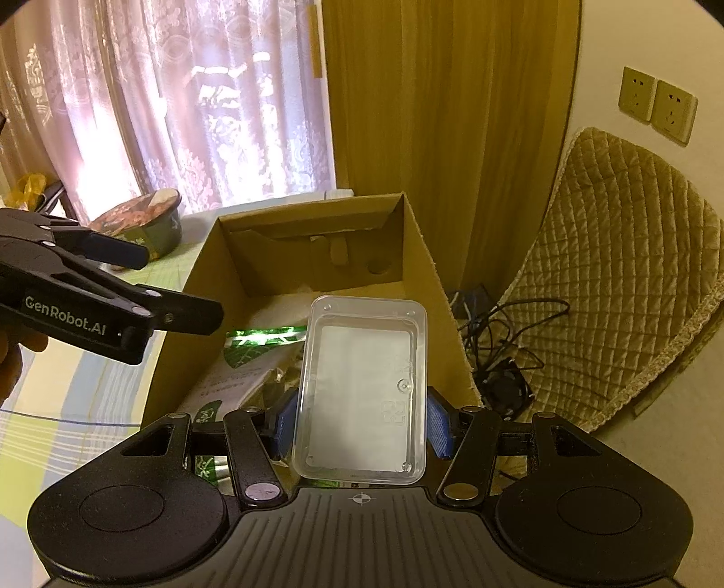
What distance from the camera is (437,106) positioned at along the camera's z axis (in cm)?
52.2

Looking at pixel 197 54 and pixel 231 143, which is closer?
pixel 197 54

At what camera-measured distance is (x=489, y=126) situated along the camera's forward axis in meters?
0.556

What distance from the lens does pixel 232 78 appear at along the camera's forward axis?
41.24 inches

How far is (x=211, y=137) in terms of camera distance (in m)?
1.232

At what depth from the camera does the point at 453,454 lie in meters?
0.093

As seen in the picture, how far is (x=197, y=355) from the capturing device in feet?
0.894

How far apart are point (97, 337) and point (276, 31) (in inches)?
54.63

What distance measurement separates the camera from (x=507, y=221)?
0.739 metres

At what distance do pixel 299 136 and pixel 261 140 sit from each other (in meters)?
0.170

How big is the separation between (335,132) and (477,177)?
0.308m

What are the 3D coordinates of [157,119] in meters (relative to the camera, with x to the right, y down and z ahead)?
(-0.879, -0.832, 1.077)

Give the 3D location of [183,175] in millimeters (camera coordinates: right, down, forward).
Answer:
(-823, -635, 1311)

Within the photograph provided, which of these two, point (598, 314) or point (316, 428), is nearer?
point (316, 428)

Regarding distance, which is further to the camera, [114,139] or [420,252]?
[114,139]

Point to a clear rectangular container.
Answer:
[362,389]

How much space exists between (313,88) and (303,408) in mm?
1380

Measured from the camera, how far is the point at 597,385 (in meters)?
0.471
